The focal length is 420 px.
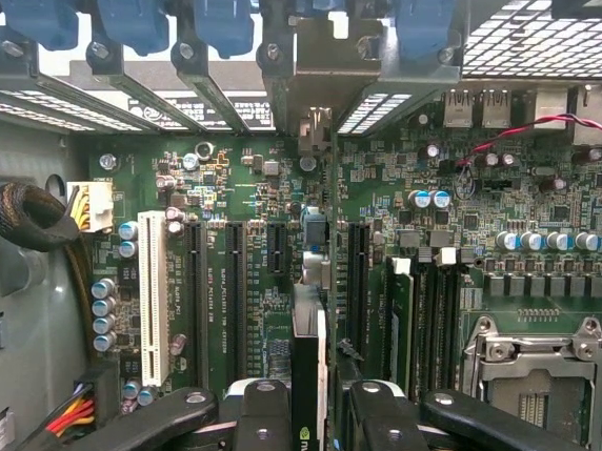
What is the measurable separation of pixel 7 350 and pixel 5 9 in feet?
0.435

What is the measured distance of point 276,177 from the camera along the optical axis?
0.208 m

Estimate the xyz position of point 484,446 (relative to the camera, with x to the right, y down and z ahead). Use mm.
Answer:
(40, 48, 89)

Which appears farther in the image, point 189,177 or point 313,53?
point 189,177

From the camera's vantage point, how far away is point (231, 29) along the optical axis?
0.086 metres

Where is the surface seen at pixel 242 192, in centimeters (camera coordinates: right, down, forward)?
(-2.9, -1.6, 20.8)

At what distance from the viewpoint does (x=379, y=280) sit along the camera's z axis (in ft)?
0.701

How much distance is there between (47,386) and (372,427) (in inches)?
6.46

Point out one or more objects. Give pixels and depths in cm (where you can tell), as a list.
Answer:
- gpu (307, 389)
- motherboard (249, 252): 21.1 cm

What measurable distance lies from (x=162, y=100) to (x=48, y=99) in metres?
0.033

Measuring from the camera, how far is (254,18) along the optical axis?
91 mm

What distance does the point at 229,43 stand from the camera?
3.51 inches

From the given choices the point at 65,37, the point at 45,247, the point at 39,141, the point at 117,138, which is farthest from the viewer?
the point at 117,138

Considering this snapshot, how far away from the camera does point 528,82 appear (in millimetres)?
173

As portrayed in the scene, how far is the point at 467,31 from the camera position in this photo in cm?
9.9

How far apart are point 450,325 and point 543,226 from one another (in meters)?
0.069

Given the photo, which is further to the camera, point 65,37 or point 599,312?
point 599,312

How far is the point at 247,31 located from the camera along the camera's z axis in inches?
3.47
